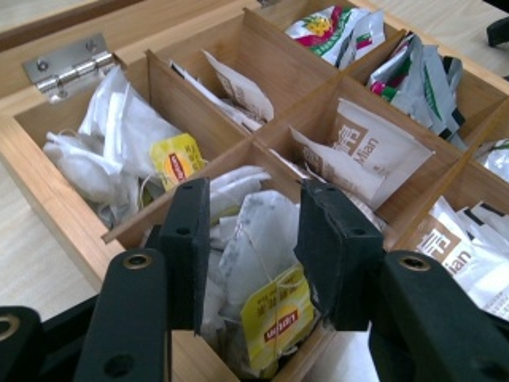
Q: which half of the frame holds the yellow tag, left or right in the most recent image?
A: Left.
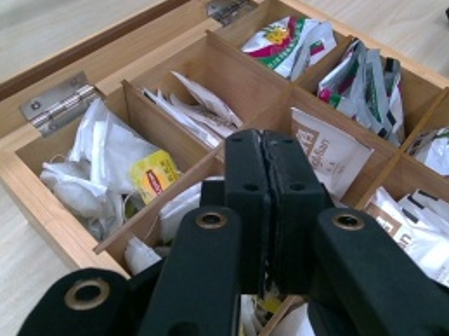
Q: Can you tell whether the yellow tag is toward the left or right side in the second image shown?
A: Left.
